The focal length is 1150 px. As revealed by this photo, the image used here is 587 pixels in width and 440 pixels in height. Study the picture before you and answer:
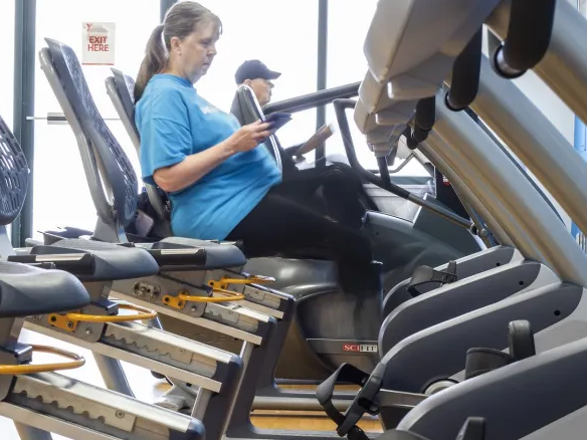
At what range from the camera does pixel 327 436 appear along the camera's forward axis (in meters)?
2.96

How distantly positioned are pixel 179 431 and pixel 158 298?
4.06 ft

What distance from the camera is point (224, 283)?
306cm

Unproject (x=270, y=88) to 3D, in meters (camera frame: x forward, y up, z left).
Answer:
(5.09, 0.58, 0.10)

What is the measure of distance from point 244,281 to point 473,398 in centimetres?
166

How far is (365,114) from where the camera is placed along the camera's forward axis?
149 cm

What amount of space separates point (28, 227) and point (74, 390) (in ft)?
23.2

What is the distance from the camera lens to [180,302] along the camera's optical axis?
2720mm

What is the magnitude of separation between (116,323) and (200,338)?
128 centimetres

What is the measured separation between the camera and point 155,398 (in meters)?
3.65

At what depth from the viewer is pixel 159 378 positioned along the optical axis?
13.9ft

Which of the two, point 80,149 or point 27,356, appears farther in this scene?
point 80,149

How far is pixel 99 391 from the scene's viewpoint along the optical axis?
157cm

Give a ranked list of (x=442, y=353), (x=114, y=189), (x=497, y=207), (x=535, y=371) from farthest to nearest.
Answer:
(x=114, y=189)
(x=497, y=207)
(x=442, y=353)
(x=535, y=371)

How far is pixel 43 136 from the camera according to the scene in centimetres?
828

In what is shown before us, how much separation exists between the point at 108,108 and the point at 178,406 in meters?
5.11

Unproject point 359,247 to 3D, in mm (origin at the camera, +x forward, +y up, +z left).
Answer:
(3684, -89, -211)

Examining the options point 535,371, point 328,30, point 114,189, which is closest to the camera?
point 535,371

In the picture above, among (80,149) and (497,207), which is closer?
(497,207)

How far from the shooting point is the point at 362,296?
3670mm

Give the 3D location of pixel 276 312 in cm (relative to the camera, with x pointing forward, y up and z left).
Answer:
(301, -24, 4)

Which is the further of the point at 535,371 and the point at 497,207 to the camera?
the point at 497,207

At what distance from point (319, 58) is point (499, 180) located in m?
6.20
